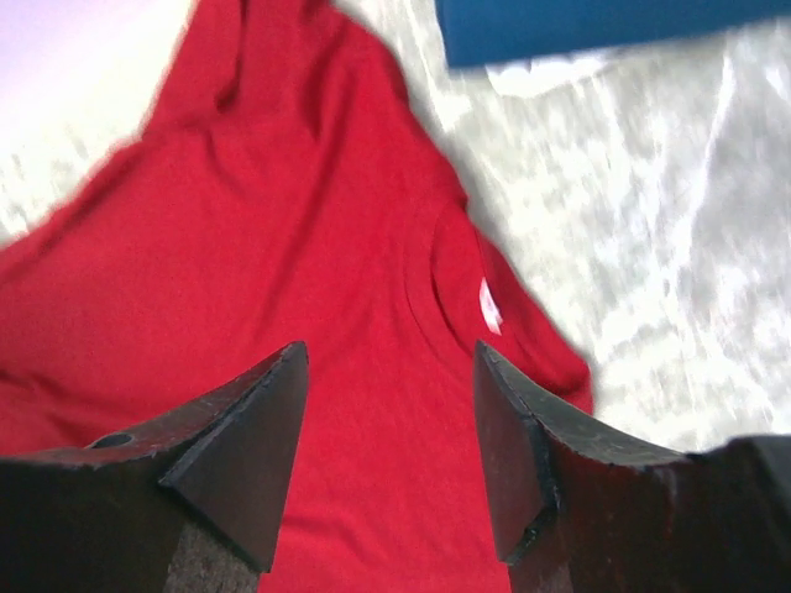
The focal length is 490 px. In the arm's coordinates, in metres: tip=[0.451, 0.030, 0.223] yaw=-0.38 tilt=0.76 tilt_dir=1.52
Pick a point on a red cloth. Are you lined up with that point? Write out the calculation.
Red cloth: at (284, 206)
Going straight down, the gripper lands at: (487, 276)
Offset right in the picture ~ -0.159 m
Offset up in the picture ~ 0.048 m
Picture right, in the arm's axes = (cos(yaw), sin(yaw)) = (cos(-0.38), sin(-0.38)) = (0.929, -0.371)
Picture up, in the arm's axes = (-sin(yaw), cos(yaw)) = (0.371, 0.929)
Move = offset right * picture right + offset up * picture up = -0.159 * (0.929, -0.371) + 0.048 * (0.371, 0.929) = (-0.130, 0.104) m
Goal = tip + move = (0.451, 0.030) + (-0.130, 0.104) = (0.321, 0.134) m
Length of the move = sqrt((-0.130)**2 + 0.104**2) = 0.166 m
Lined up (within 0.02 m)? 0.166 >= 0.02, so no
